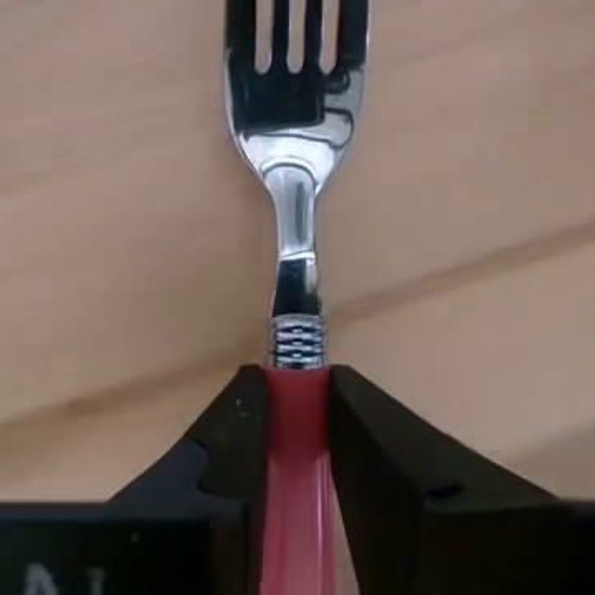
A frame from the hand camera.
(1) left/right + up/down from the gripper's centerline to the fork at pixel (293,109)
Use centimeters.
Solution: Go 0.1 cm right and 5.5 cm up.
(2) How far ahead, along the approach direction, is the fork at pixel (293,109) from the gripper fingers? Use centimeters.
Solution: 2.6 cm more.
